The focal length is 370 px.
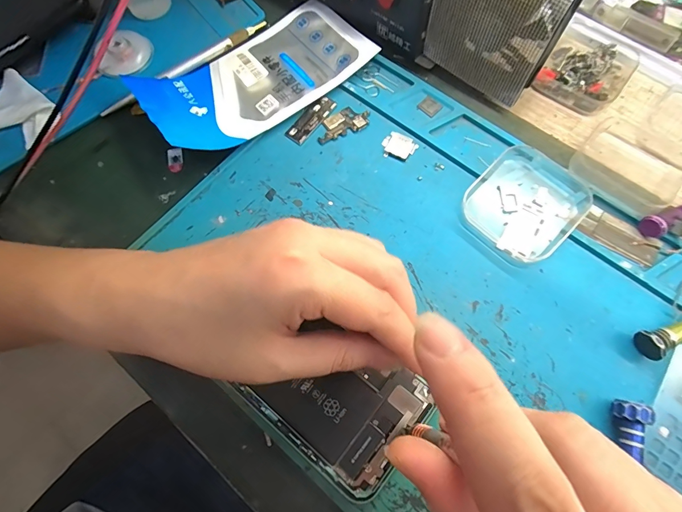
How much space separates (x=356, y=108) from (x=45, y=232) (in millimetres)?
231

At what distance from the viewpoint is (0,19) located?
31.4 centimetres

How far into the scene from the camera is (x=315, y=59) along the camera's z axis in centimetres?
28.6

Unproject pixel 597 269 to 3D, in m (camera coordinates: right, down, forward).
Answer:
(0.160, 0.009, 0.224)

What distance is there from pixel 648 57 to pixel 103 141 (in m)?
0.414

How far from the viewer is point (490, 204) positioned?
23.8cm

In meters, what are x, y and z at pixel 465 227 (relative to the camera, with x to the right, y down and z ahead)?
(0.082, -0.019, 0.239)

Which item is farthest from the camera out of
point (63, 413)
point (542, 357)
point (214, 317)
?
point (63, 413)

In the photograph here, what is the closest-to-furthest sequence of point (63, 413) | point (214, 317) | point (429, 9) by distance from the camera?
point (214, 317)
point (429, 9)
point (63, 413)

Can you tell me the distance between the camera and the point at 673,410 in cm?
19.4

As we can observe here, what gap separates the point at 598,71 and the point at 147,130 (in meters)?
0.329

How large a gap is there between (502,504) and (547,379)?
0.157 metres

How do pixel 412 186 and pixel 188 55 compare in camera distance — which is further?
pixel 188 55

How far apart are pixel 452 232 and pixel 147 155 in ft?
0.736

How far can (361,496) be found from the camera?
0.190 m

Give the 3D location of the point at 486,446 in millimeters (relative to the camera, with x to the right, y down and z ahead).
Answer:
(32, 42, 80)

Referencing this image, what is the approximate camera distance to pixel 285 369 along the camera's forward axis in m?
0.163

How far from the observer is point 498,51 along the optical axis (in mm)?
236

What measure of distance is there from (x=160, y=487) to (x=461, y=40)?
19.37 inches

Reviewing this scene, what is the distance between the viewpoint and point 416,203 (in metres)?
0.247

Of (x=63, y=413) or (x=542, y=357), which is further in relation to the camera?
(x=63, y=413)

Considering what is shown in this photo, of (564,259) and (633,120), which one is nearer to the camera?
(564,259)

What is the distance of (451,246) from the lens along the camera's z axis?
0.776ft
